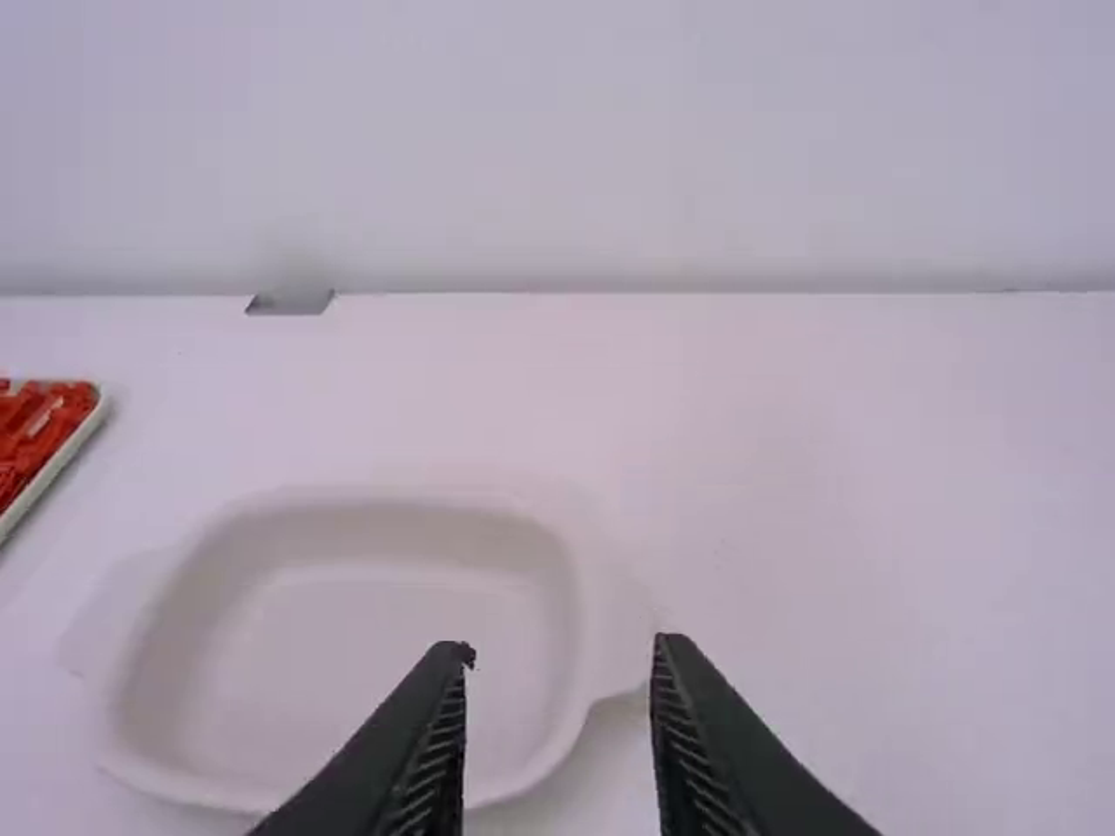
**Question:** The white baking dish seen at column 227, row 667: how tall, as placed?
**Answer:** Its top is 4.1 cm up.

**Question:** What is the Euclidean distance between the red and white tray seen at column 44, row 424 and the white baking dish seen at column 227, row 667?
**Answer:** approx 23.3 cm

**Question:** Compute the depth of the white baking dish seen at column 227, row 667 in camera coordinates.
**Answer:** About 30.6 cm from the camera.

